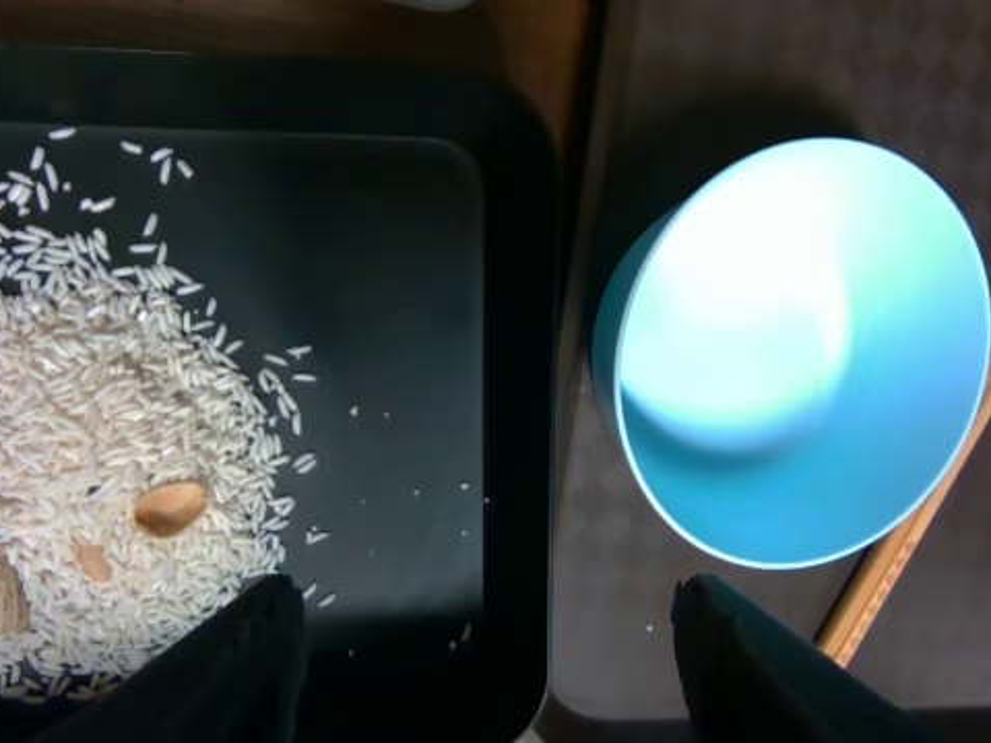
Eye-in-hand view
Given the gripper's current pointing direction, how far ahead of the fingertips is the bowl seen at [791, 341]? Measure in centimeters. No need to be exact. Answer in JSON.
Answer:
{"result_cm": 14}
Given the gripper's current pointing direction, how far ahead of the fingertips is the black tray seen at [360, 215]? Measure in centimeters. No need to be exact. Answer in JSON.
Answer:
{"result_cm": 12}
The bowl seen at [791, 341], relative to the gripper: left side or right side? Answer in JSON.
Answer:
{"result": "right"}
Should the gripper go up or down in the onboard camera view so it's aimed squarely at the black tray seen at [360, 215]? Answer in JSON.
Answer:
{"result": "up"}
